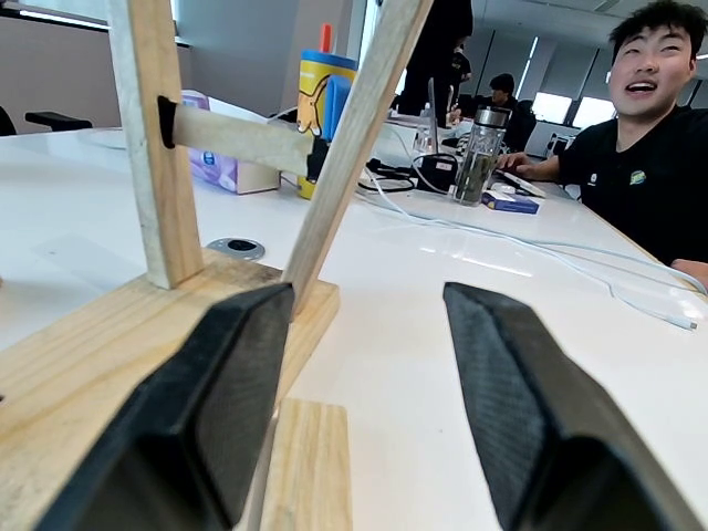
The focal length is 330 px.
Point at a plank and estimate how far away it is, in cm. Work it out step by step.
Position in the image: (308, 489)
Opposite edges: (270, 465), (349, 465)
Size in the image = 349 - 270 = 79 px
Real size ~ 3.3 cm
Depth = focal length * real size / size in the image = 330 * 3.3 / 79 = 13.8 cm
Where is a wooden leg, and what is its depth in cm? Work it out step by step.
Position in the image: (402, 22)
Opposite edges: (333, 143), (366, 157)
Size in the image = sqrt((366 - 333)**2 + (157 - 143)**2) = 36 px
Real size ~ 1.9 cm
Depth = focal length * real size / size in the image = 330 * 1.9 / 36 = 17.4 cm
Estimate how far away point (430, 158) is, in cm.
73.5
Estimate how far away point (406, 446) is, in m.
0.181
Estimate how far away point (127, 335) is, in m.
0.188
